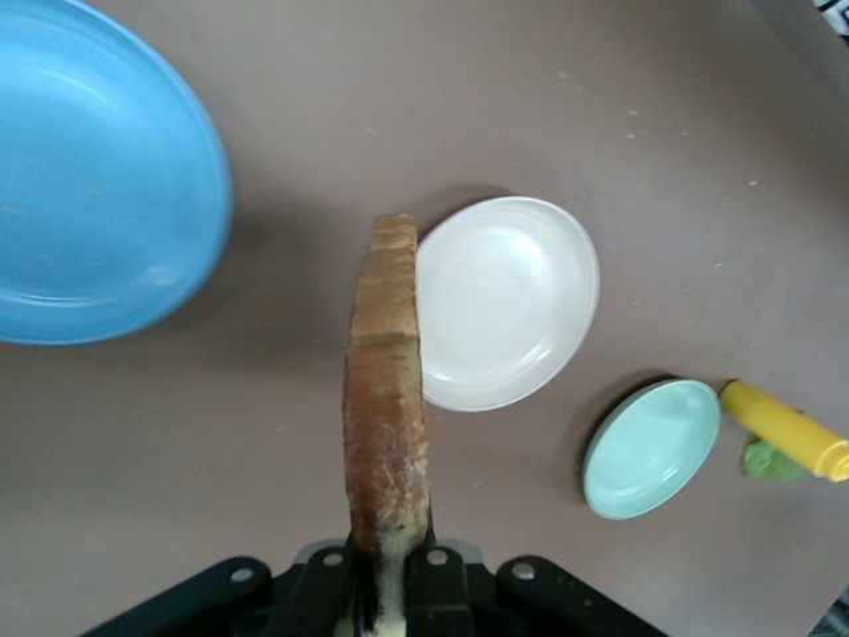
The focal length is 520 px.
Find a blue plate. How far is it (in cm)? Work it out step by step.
Position in the image: (653, 443)
Opposite edges: (590, 505), (708, 387)
Apparent span = √((708 − 590)² + (505 − 387)²) = 167 px
Actual span ≈ 20.1 cm
Distance from the camera = focal length × actual span / apparent span = 520 × 20.1 / 167 = 62.6 cm
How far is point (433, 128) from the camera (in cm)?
38.3
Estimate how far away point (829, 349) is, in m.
0.724
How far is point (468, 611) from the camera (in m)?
0.092
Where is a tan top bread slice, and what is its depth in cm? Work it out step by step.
Position in the image: (381, 405)
Opposite edges: (344, 389), (421, 386)
Apparent span = √((421 − 344)² + (389 − 386)²) = 77 px
Actual span ≈ 1.7 cm
Distance from the camera = focal length × actual span / apparent span = 520 × 1.7 / 77 = 11.5 cm
